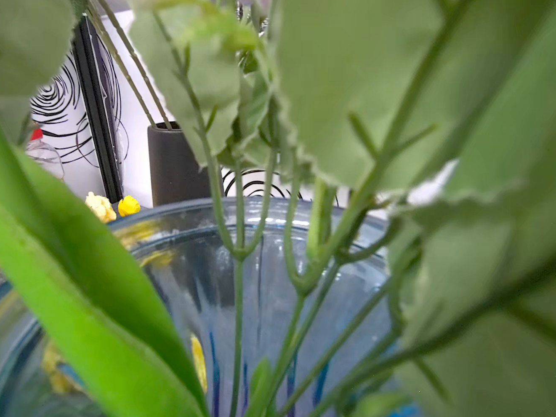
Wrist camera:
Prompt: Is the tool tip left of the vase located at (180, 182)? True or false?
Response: False

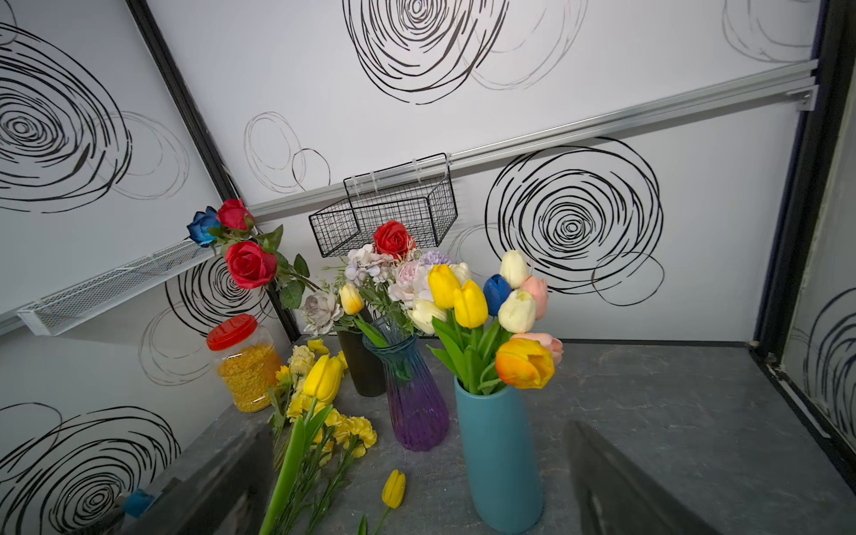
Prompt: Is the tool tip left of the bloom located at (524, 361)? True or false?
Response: True

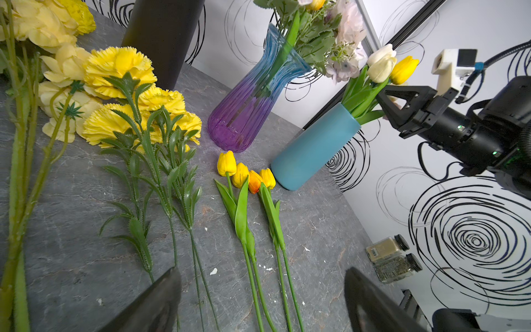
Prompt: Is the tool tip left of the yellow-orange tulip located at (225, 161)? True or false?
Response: False

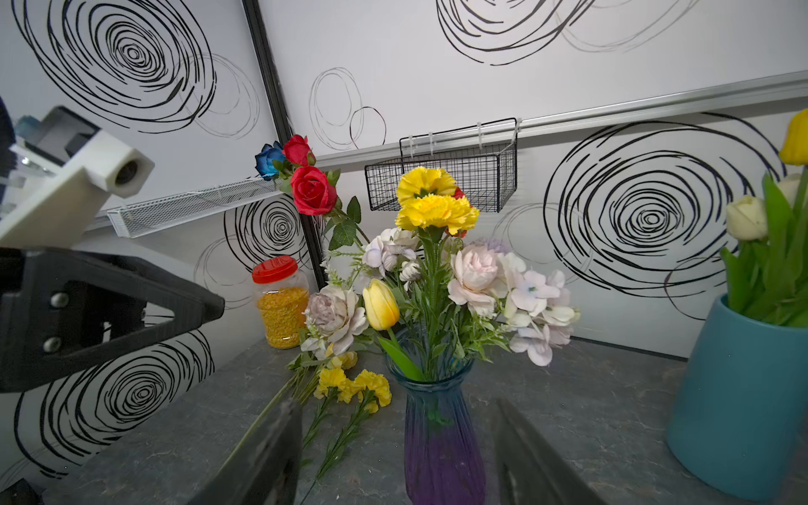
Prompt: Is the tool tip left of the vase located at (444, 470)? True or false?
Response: True

